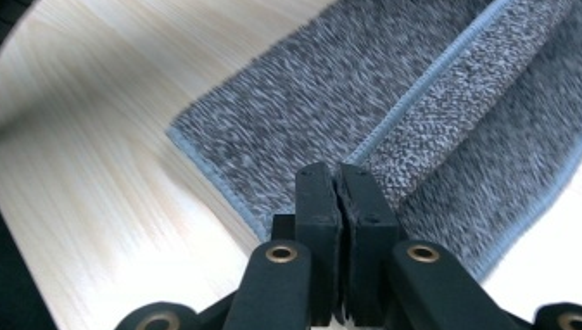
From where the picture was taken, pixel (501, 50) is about 6.0 inches away.
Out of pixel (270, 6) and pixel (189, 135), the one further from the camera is pixel (270, 6).
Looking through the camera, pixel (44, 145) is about 7.9 inches away.
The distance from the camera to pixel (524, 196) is 5.6 inches.
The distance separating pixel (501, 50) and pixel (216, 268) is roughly 5.7 inches.
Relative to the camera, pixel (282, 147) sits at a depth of 6.3 inches.
